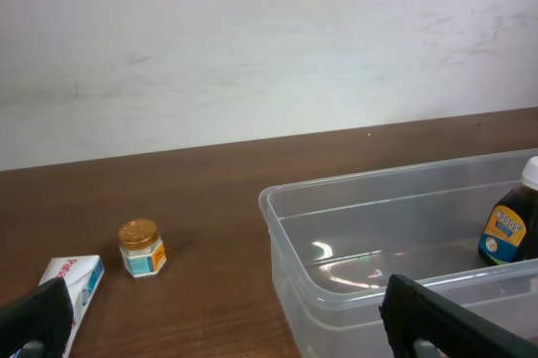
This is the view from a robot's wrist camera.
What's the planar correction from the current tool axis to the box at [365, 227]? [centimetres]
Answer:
right: 13.5 cm, then down: 11.3 cm
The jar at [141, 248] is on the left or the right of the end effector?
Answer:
left
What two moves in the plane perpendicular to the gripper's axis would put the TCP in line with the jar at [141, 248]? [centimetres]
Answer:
left: 8.7 cm, then down: 12.8 cm
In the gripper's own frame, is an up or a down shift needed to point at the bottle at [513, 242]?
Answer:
down
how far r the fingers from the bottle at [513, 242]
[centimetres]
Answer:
32.2 cm
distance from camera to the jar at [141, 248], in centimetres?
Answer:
31.8 cm
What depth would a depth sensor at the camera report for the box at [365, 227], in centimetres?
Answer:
32.3 cm
